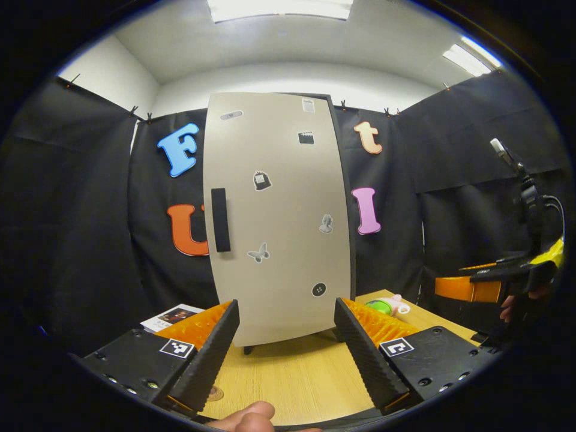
Can you tell how far the surface at column 273, row 79 is from the camera, in inches? Format: JSON
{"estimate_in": 41.7}
Can you tell how far the surface at column 343, row 239 is from the camera, in inches? Format: JSON
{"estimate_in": 18.6}
Can you tell how far the surface at column 285, row 98 is from the camera, in inches? Format: JSON
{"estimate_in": 18.0}
